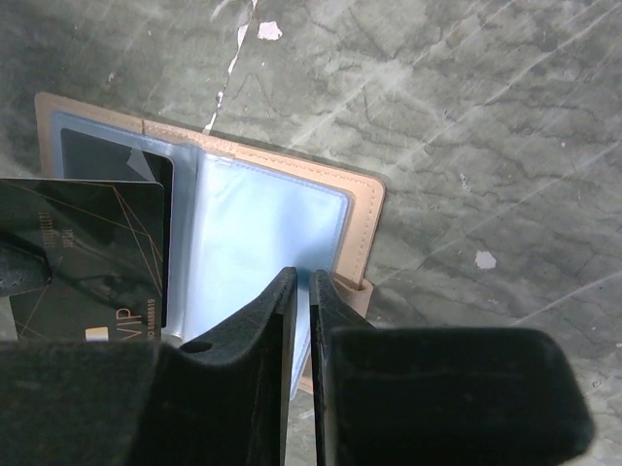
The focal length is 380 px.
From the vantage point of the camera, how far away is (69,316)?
0.519ft

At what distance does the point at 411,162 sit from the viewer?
134 mm

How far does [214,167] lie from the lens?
0.156 meters

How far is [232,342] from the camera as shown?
0.078 m

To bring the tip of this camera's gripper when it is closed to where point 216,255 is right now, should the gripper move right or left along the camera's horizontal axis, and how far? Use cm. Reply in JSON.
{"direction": "left", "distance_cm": 4.3}

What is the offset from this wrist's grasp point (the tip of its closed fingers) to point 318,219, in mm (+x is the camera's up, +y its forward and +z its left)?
(21, 1, -3)

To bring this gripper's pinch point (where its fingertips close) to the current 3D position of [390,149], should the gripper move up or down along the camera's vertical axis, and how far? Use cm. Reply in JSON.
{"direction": "up", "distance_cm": 4.6}

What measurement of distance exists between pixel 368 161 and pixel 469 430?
0.117 meters

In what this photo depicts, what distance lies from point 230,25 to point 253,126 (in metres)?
0.036

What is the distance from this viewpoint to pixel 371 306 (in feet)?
0.520

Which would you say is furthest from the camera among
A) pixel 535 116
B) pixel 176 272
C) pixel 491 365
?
pixel 176 272

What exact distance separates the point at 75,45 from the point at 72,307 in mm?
109

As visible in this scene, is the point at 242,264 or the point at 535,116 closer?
the point at 535,116

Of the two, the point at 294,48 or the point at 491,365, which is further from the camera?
the point at 294,48

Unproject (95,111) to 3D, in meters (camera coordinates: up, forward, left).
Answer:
(0.052, 0.165, 0.097)

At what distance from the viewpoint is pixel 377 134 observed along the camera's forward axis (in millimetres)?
134

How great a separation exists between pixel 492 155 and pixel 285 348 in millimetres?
90

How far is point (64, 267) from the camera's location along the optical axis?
0.150 meters

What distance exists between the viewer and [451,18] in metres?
0.116

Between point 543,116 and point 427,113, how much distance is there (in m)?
0.035

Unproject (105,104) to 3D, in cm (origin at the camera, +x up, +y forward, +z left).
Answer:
(5.4, 16.3, 9.1)

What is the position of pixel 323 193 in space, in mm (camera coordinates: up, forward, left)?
(14, 147, -2)

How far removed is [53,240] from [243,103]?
0.090m

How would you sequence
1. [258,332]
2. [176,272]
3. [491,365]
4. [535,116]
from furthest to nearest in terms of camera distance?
[176,272] → [535,116] → [258,332] → [491,365]

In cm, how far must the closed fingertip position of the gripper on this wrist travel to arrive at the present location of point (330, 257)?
1.1

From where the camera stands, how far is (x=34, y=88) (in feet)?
0.560

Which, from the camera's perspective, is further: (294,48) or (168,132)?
(168,132)
